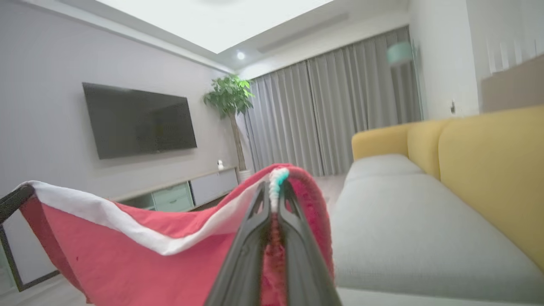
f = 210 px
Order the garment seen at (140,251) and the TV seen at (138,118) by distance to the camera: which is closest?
the garment

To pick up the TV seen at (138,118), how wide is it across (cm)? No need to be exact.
~72 cm

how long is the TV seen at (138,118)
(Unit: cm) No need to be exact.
~118 cm

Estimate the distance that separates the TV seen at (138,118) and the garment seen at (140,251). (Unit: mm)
~2599 mm

